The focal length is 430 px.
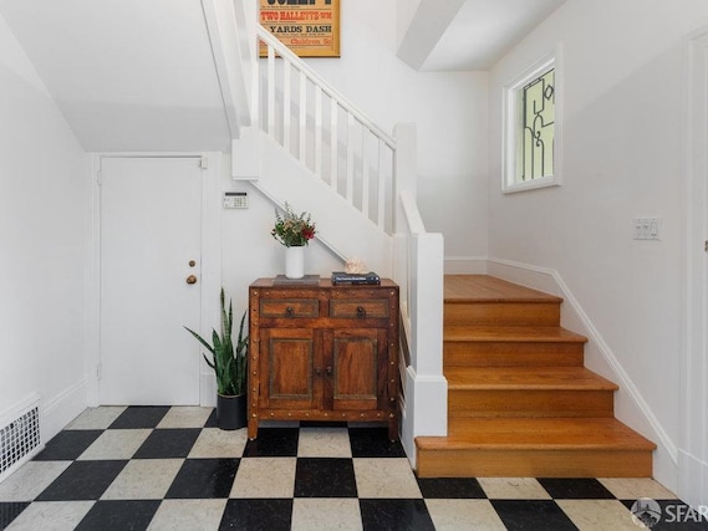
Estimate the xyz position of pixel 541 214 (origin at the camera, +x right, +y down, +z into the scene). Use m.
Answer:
(1.41, -0.38, 3.23)

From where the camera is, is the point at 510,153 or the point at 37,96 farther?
the point at 510,153

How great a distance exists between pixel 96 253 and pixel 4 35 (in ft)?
4.42

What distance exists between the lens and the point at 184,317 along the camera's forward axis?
3051mm

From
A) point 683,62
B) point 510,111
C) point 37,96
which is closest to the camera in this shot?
point 683,62

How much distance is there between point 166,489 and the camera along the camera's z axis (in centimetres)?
207

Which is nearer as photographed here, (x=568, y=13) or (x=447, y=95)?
(x=568, y=13)

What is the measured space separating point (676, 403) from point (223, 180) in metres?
2.89

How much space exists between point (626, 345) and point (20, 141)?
3.43m

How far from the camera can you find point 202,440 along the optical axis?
8.37ft

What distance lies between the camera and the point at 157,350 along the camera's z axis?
306 centimetres

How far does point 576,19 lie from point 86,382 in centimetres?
405

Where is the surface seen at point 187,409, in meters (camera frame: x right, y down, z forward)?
(-1.15, 1.00, 3.00)

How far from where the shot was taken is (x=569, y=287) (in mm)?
2872

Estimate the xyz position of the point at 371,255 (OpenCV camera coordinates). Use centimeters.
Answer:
(12, -7, 298)

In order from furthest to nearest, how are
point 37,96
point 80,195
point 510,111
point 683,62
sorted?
1. point 510,111
2. point 80,195
3. point 37,96
4. point 683,62

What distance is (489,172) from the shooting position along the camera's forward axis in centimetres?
412

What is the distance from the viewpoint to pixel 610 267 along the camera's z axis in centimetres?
245

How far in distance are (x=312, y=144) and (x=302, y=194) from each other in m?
1.13

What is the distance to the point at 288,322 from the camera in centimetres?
254

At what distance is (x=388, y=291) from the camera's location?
2520 mm

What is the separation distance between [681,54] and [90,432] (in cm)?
373

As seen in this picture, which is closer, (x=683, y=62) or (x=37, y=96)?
(x=683, y=62)
